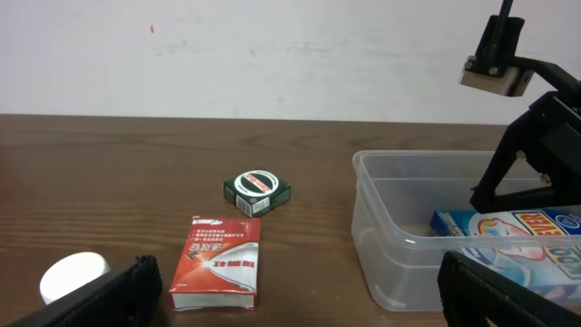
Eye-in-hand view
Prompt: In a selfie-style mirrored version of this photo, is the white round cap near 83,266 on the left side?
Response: no

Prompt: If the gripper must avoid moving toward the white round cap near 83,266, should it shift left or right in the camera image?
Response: right

